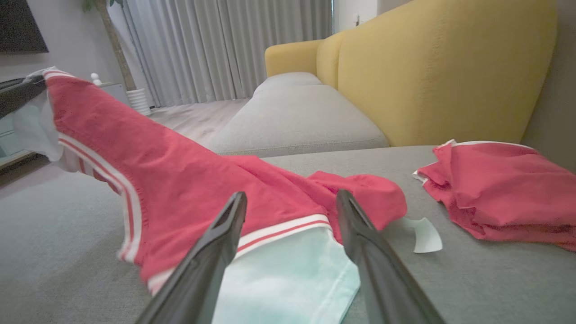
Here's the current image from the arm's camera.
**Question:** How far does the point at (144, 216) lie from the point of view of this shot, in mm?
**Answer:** 215 millimeters

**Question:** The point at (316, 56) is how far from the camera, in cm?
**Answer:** 246.8 centimeters

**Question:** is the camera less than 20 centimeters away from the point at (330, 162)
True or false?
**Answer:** false

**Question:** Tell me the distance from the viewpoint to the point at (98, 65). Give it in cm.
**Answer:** 260.6 centimeters

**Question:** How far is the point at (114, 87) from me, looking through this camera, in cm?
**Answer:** 237.8 centimeters

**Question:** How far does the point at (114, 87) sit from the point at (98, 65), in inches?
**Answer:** 23.6 inches

